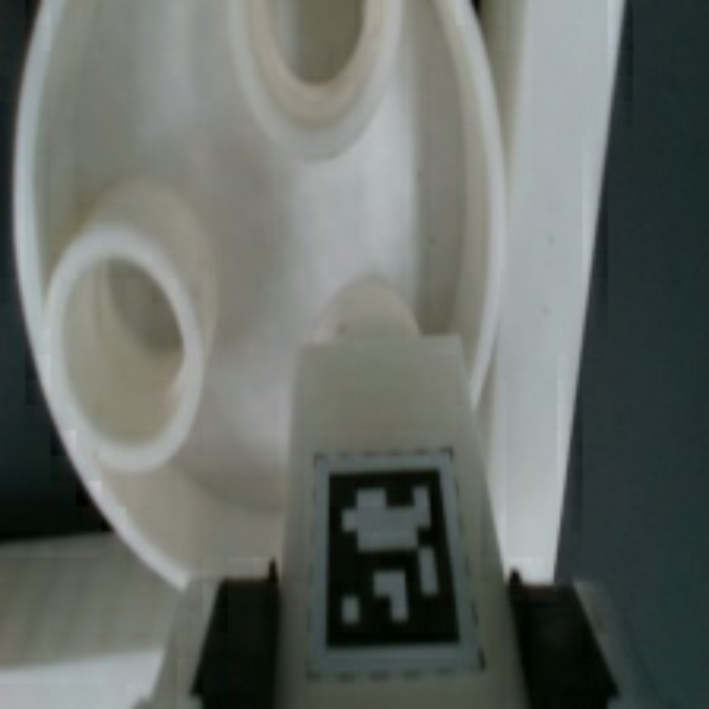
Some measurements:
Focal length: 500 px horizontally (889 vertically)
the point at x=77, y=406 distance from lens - 0.12 m
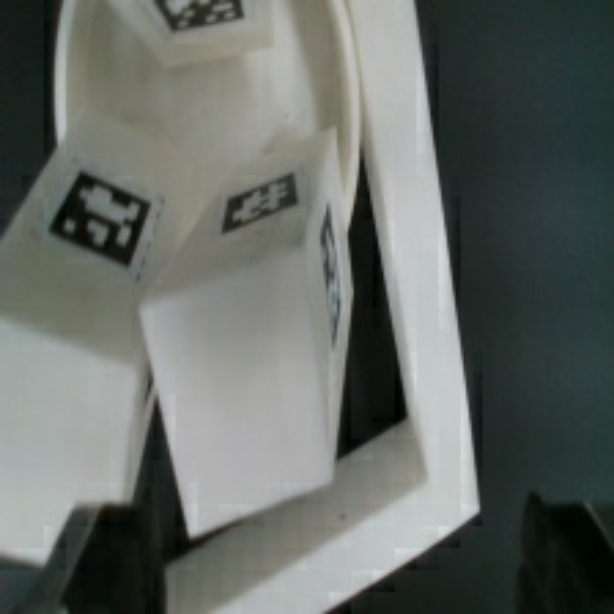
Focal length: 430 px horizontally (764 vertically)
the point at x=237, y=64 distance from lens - 0.16 m
